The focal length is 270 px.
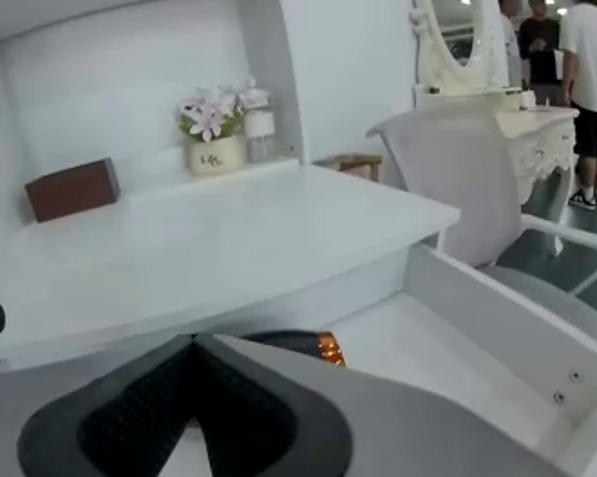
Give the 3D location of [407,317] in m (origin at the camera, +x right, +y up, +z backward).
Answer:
(0.148, -0.104, -0.381)

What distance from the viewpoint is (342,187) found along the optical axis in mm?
487

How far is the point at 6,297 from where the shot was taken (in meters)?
0.199

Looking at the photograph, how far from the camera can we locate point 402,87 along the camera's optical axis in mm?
1049

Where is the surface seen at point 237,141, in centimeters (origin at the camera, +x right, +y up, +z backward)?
(-13.1, 22.4, -60.0)

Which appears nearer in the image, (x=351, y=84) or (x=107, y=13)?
(x=107, y=13)

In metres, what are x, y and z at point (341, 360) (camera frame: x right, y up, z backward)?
(0.039, -0.102, -0.237)

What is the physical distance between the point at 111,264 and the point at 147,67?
1.974 feet

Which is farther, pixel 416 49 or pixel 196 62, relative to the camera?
pixel 416 49

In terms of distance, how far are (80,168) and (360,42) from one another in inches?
39.88

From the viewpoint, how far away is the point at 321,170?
1.935ft

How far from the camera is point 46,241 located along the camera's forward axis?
1.119ft

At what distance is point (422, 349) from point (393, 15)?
116.9cm

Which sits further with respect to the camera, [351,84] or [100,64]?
[351,84]

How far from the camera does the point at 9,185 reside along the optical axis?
0.376m

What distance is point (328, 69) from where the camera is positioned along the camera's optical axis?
2.806ft

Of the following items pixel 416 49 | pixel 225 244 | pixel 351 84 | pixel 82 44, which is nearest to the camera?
pixel 225 244

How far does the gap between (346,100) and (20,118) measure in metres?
1.052

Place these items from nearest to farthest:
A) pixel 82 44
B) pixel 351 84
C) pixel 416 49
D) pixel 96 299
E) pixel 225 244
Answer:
pixel 96 299 < pixel 225 244 < pixel 82 44 < pixel 351 84 < pixel 416 49

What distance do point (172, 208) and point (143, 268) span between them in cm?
20.3

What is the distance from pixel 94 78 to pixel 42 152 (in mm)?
264

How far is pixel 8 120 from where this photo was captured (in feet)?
1.229

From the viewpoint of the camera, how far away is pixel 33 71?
0.399 meters
